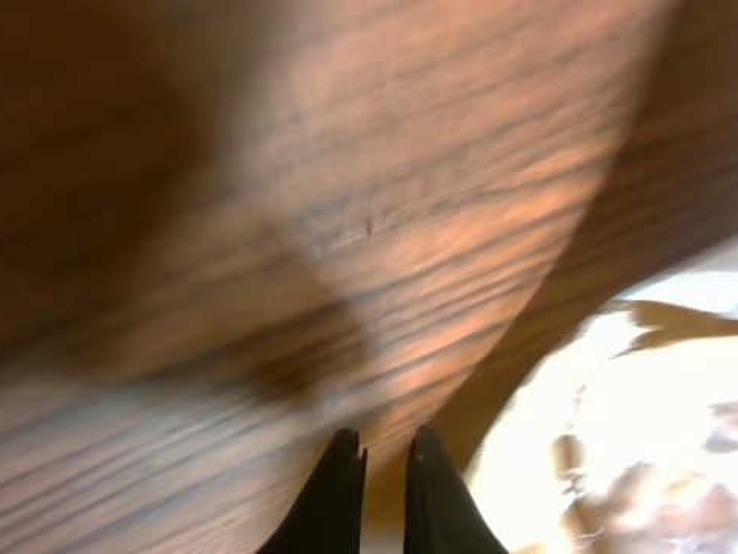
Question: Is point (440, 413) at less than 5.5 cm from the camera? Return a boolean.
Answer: false

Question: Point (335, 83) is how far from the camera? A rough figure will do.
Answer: 7 cm, roughly.

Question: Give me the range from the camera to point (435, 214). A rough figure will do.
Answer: Its depth is about 9 cm.

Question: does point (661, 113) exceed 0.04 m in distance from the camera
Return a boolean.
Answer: true

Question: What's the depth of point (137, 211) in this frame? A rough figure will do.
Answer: Roughly 6 cm from the viewpoint.

